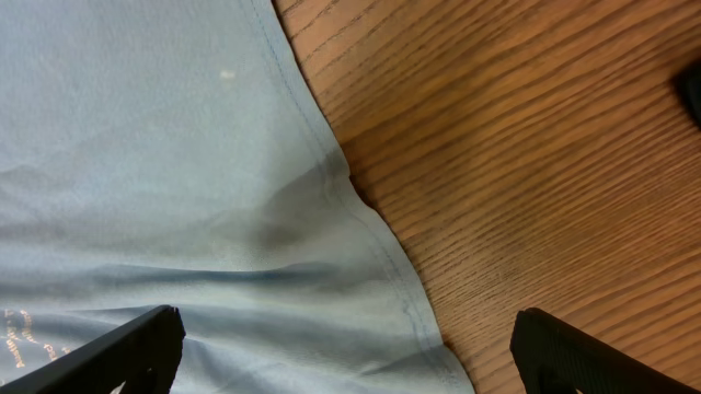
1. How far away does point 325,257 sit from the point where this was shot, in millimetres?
Approximately 212 mm.
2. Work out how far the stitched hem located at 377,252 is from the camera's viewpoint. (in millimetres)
Approximately 210 mm.
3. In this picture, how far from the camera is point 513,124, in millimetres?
Approximately 186 mm.
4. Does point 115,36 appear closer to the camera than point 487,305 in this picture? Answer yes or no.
Yes.
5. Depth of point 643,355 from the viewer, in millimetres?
Approximately 227 mm.
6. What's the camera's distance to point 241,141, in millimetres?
Approximately 193 mm.
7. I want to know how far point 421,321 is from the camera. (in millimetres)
Approximately 224 mm.
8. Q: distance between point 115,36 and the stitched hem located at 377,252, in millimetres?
Approximately 179 mm.
